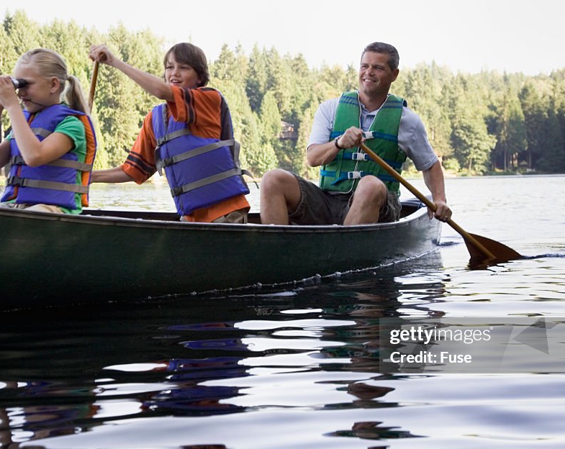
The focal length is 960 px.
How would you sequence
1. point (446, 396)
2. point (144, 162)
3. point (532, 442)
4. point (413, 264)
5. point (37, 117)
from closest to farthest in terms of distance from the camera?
point (532, 442)
point (446, 396)
point (37, 117)
point (144, 162)
point (413, 264)

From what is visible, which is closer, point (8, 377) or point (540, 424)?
point (540, 424)

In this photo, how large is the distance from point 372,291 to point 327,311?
891mm

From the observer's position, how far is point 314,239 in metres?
5.76

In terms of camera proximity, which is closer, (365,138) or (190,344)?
(190,344)

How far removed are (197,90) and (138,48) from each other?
66.1 m

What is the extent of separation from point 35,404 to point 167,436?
0.57 meters

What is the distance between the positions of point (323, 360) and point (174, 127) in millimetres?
2237

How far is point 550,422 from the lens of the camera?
7.83 ft

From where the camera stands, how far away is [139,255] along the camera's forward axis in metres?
4.78

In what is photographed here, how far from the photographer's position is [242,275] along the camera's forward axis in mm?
5428

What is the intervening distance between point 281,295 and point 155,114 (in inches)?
47.9

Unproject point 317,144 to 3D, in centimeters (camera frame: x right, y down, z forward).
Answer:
(23, -52, 619)

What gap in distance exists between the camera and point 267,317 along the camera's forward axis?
450 cm

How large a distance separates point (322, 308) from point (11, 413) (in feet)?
8.01

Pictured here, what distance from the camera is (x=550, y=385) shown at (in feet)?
9.37

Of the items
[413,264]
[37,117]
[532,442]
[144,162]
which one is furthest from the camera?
[413,264]

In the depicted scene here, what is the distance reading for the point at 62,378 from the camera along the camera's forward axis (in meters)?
3.07

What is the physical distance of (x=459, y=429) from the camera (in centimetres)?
233

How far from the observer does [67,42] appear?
65.2 m

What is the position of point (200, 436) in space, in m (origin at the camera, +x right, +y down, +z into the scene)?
(-0.19, 0.50, 2.28)

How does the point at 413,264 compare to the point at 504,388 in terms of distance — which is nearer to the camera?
the point at 504,388

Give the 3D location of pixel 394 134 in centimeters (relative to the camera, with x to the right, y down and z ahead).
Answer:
(74, -59, 630)
